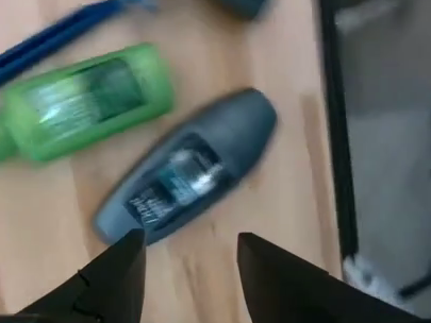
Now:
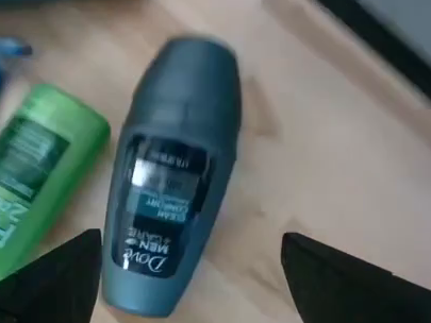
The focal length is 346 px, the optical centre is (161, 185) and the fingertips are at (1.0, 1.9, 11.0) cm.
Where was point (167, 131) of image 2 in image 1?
[215, 143]
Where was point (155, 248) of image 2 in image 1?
[155, 210]
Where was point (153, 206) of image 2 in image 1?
[173, 184]
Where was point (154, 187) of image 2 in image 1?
[182, 172]
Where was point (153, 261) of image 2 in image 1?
[147, 217]
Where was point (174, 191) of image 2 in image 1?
[191, 183]
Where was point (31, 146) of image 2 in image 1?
[119, 85]
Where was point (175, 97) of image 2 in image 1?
[232, 125]
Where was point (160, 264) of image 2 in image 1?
[150, 221]
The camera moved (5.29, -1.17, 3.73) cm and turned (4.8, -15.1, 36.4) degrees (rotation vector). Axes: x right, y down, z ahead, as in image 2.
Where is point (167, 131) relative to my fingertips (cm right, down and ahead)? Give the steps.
Match in image 1: (215, 143)
Lens distortion: small
With the camera's turn undone = (215, 143) rotated by (-4.8, 15.1, -36.4) degrees = (277, 114)
Parallax in x = 277 - 167 = 110 px
Pixels from centre = 277 - 161 = 116 px
Depth = (focal length * move right - pixels from centre * move ahead) / parallax = (346 * 5.29 - 116 * 3.73) / 110 = (1830.34 - 432.68) / 110 = 1397.66 / 110 = 12.7 cm
Right of the camera = (x - centre x) * depth / focal length = (167 - 161) * 12.7 / 346 = 0.2 cm
Down from the camera = (y - centre y) * depth / focal length = (131 - 185) * 12.7 / 346 = -2.0 cm
From the fingertips = (right, down, depth) - fingertips = (0.2, -2.0, 12.7) - (1.0, 1.9, 11.0) = (-0.8, -3.9, 1.7) cm
Is that point where the fingertips would close? no
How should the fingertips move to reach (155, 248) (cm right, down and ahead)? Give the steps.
Match in image 1: (155, 210)
Lens distortion: small
With the camera's turn undone = (155, 210) rotated by (-4.8, 15.1, -36.4) degrees = (268, 209)
Parallax in x = 268 - 155 = 113 px
Pixels from centre = 268 - 161 = 107 px
Depth = (focal length * move right - pixels from centre * move ahead) / parallax = (346 * 5.29 - 107 * 3.73) / 113 = (1830.34 - 399.11) / 113 = 1431.23 / 113 = 12.7 cm
Right of the camera = (x - centre x) * depth / focal length = (155 - 161) * 12.7 / 346 = -0.2 cm
Down from the camera = (y - centre y) * depth / focal length = (248 - 185) * 12.7 / 346 = 2.3 cm
From the fingertips = (right, down, depth) - fingertips = (-0.2, 2.3, 12.7) - (1.0, 1.9, 11.0) = (-1.2, 0.4, 1.7) cm
Is that point where the fingertips would close? no
